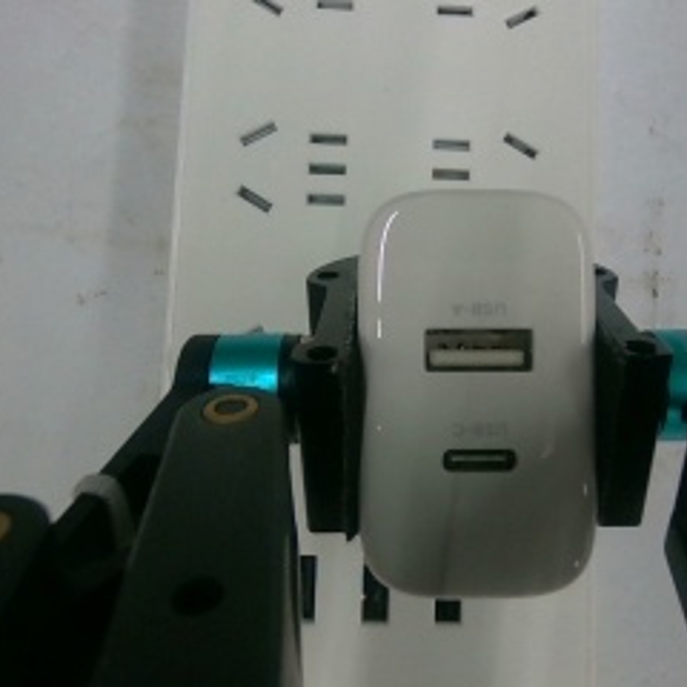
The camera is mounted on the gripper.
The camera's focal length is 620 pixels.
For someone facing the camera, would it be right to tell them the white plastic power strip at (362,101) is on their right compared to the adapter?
yes
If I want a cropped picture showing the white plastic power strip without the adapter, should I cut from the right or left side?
right
